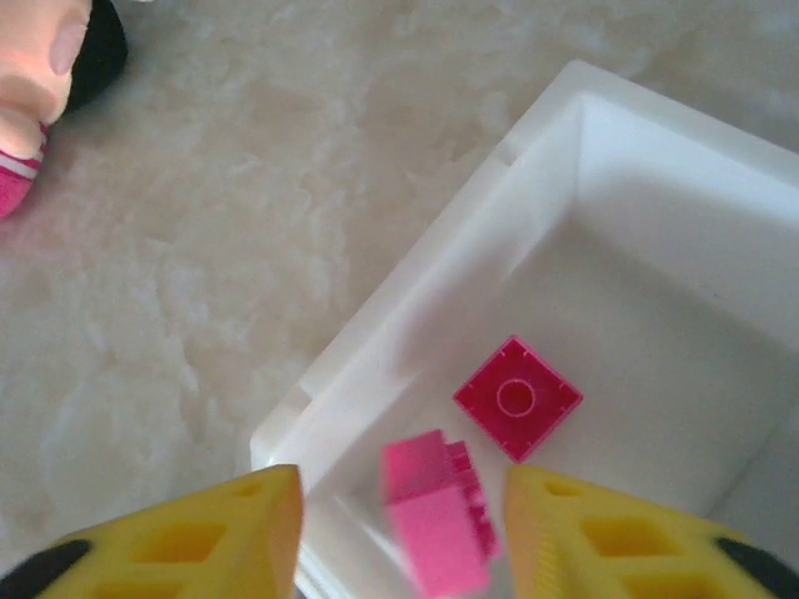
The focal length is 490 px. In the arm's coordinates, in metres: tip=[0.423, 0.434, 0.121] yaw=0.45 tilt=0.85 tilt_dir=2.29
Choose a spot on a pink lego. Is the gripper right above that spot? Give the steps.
Pink lego: at (517, 398)
Where the gripper would land: (442, 489)
Error right in the picture ≈ 0.017 m
Error up in the picture ≈ 0.029 m
Picture right, in the arm's axes = (cos(yaw), sin(yaw)) = (cos(0.45), sin(0.45)) = (0.900, 0.435)
Picture up, in the arm's axes = (-sin(yaw), cos(yaw)) = (-0.435, 0.900)
Move = error right × picture right + error up × picture up = 0.017 × (0.900, 0.435) + 0.029 × (-0.435, 0.900) = (0.003, 0.033) m
Target = tip + move = (0.423, 0.434) + (0.003, 0.033) = (0.426, 0.467) m
Length of the move = √(0.003² + 0.033²) = 0.033 m
Lined up (within 0.02 m)? 0.033 ≥ 0.02, so no
